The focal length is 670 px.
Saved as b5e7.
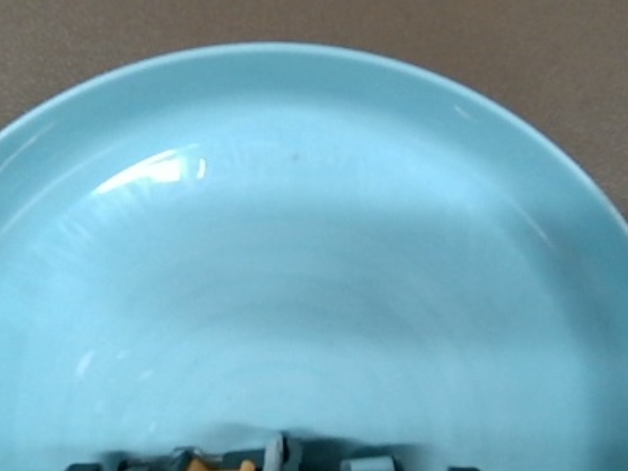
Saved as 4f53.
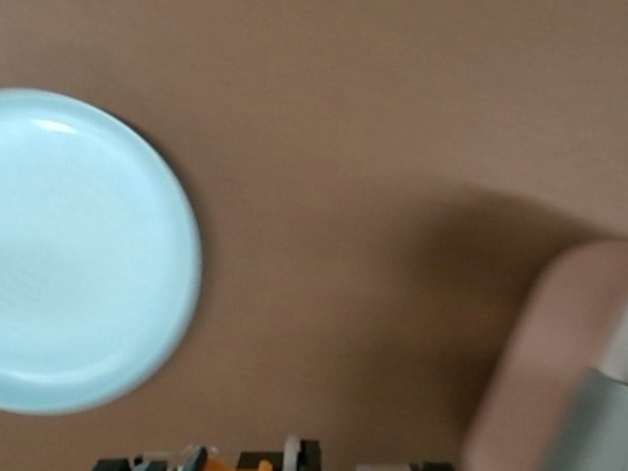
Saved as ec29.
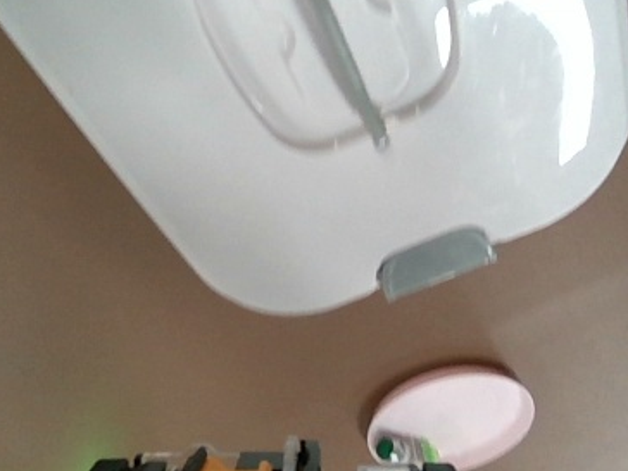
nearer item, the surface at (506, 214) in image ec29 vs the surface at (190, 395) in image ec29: the surface at (506, 214) in image ec29
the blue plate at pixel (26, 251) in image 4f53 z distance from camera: 39.0 cm
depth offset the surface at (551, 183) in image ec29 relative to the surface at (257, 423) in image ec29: -35.0 cm
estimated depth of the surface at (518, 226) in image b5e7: 14.8 cm
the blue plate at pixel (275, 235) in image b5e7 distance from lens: 15.0 cm
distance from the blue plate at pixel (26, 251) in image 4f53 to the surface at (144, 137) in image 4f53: 9.6 cm
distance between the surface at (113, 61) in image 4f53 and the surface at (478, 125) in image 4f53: 22.1 cm
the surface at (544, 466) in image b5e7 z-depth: 15.5 cm
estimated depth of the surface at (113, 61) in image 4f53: 38.6 cm
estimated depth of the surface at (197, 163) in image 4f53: 39.9 cm
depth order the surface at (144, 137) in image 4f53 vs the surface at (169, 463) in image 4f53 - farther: the surface at (144, 137) in image 4f53
